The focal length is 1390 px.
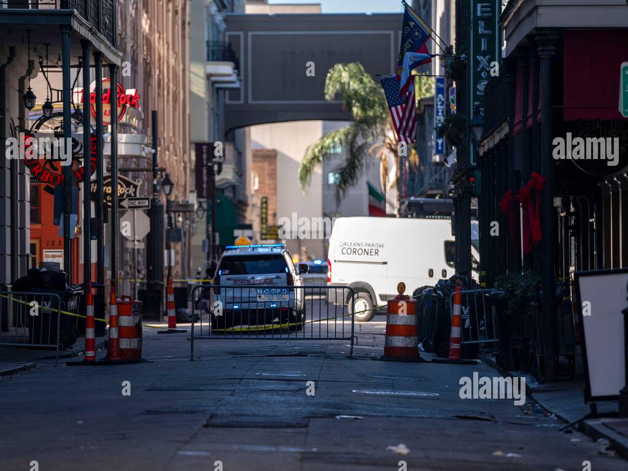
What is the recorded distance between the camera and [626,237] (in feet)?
82.3

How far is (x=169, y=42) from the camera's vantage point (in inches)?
2343

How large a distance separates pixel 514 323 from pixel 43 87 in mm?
19328

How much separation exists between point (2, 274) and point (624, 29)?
1631 cm

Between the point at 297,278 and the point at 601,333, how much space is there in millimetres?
19654

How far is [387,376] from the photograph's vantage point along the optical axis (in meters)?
17.7

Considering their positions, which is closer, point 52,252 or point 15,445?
point 15,445

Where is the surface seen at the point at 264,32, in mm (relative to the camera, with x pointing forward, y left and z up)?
(80129, 2853, 11620)

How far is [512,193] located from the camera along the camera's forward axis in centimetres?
1910

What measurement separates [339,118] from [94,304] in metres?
51.5

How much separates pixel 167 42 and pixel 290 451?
165 feet

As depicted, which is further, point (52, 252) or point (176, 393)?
point (52, 252)

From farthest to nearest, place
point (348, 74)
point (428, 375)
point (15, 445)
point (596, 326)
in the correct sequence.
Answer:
point (348, 74) → point (428, 375) → point (596, 326) → point (15, 445)

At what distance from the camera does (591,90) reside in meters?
16.5

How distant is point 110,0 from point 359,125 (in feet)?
131

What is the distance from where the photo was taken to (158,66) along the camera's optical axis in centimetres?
5523

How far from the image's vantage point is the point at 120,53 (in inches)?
1141

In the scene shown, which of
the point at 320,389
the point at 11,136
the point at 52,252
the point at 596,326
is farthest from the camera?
the point at 52,252

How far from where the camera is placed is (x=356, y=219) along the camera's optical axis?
1580 inches

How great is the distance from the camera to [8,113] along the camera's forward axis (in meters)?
29.2

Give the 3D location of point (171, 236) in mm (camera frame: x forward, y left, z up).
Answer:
(43403, 4437, -38)

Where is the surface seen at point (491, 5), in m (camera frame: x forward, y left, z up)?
(27.32, -3.47, 4.50)

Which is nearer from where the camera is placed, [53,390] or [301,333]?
[53,390]
